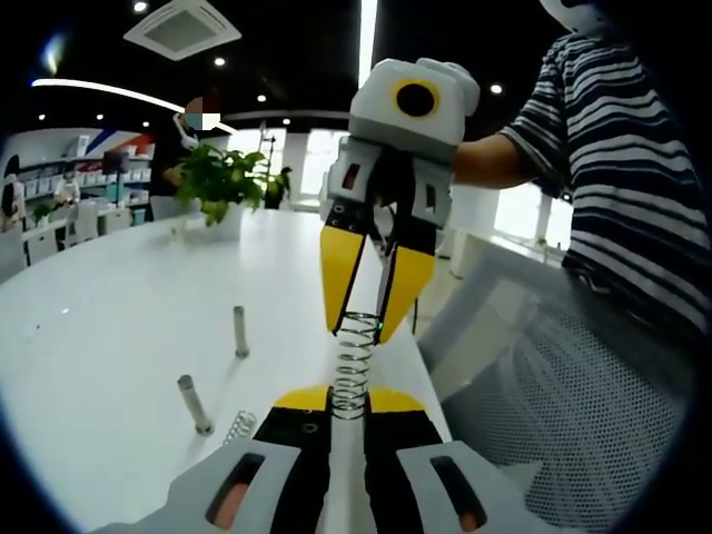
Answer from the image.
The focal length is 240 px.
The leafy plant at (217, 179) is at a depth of 60.1 centimeters.
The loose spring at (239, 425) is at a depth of 14.6 centimeters.
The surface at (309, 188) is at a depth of 448.6 centimeters.
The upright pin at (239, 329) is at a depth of 21.9 centimeters.
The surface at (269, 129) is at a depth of 409.2 centimeters.
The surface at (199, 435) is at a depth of 12.4 centimeters.
